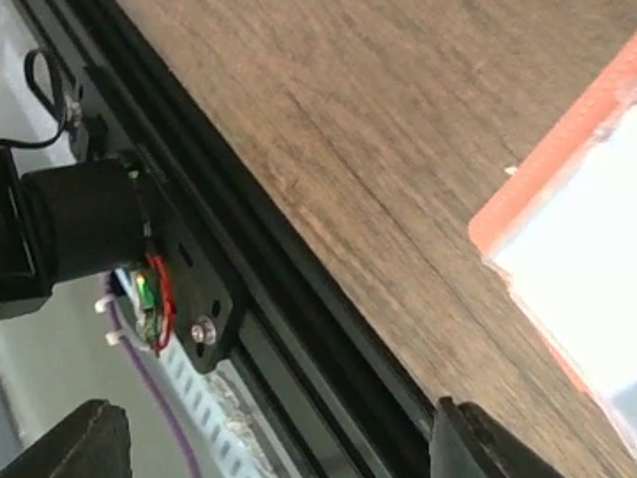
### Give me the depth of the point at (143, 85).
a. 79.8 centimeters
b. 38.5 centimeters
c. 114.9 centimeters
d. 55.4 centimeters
b

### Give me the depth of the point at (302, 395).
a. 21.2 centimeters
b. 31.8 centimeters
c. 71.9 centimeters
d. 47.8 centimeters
b

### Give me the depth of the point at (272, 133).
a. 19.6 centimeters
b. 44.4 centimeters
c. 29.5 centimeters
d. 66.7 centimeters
c

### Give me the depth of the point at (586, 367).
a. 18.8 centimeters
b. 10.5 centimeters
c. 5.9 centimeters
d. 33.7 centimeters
a

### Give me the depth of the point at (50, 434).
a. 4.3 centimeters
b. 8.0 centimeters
b

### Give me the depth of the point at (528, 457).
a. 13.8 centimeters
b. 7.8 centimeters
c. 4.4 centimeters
b

